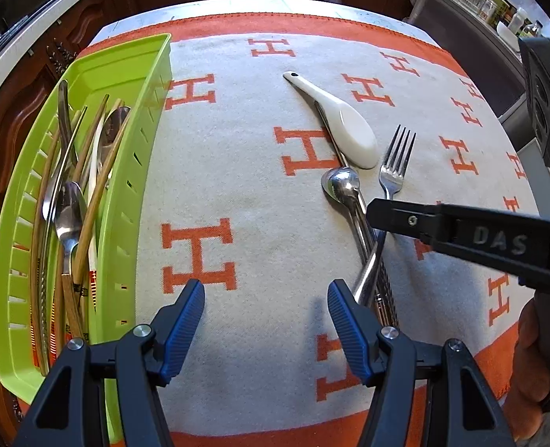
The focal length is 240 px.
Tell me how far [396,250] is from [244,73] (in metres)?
0.20

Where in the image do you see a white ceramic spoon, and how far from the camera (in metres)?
(347, 129), 0.166 metres

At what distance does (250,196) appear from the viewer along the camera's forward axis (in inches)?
6.26

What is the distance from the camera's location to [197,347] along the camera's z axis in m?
0.13

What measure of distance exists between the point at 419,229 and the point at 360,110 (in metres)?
0.14

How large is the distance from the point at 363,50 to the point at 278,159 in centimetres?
22.1

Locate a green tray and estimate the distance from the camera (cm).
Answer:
(146,85), 12.8 cm

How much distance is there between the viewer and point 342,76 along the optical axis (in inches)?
8.34

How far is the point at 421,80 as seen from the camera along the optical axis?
236mm

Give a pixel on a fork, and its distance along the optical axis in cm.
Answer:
(394, 168), 17.8 cm

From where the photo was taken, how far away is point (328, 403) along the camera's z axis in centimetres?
12.0

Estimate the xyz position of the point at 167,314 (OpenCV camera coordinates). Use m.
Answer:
(-0.042, 0.036, 0.085)

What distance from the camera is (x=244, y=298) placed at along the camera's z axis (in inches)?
5.44

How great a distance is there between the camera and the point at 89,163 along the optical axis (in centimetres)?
14.4

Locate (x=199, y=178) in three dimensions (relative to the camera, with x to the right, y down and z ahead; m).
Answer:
(-0.052, -0.031, 0.160)

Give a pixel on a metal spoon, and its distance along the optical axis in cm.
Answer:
(341, 186), 16.0 cm

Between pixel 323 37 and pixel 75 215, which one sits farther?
pixel 323 37

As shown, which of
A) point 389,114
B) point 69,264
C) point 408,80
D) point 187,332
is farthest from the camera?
point 408,80

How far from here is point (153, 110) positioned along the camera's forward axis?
6.07 inches

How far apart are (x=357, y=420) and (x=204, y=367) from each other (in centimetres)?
10.9

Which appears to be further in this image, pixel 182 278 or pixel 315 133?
pixel 315 133
